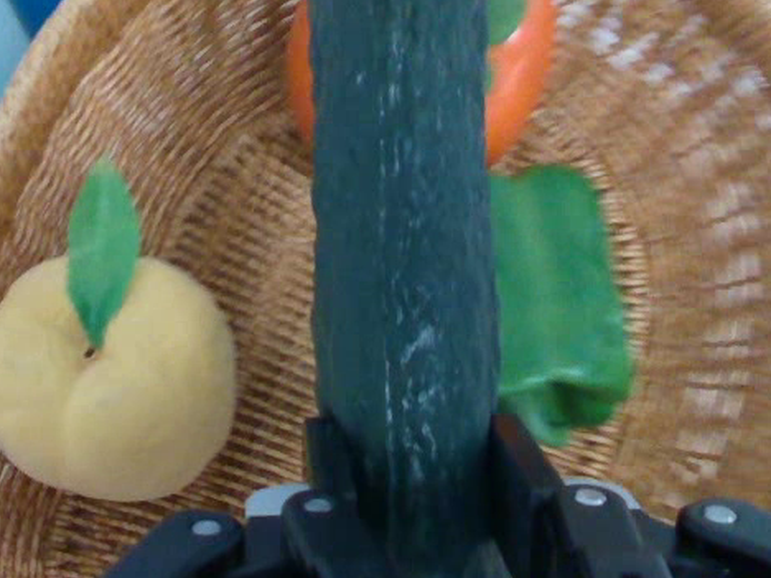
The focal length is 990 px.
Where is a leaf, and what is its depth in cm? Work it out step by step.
Position in the image: (104, 249)
Opposite edges: (103, 160), (103, 344)
Span in pixels = 344 - 160 = 184 px
Actual span ≈ 5.4 cm
Depth = focal length · actual span / span in pixels = 990 · 5.4 / 184 = 29.1 cm
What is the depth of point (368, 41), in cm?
16.3
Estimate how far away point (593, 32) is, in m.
0.349
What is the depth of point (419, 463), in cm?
16.3
